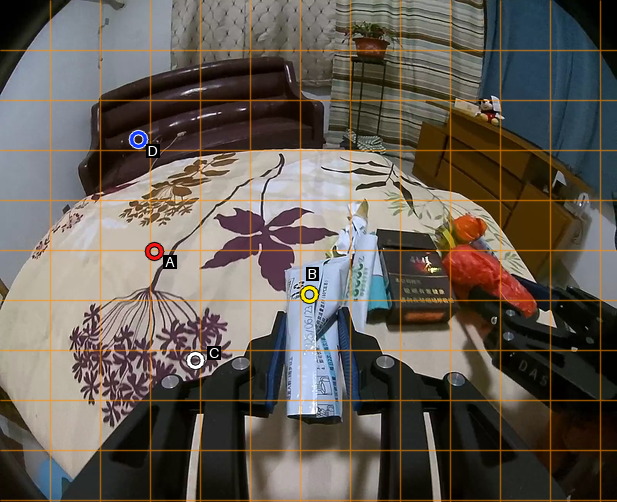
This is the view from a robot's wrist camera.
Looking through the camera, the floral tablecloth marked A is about 209 mm away.
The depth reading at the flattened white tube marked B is 117 mm.
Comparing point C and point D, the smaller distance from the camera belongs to point C.
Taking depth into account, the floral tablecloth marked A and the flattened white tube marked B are 190 mm apart.
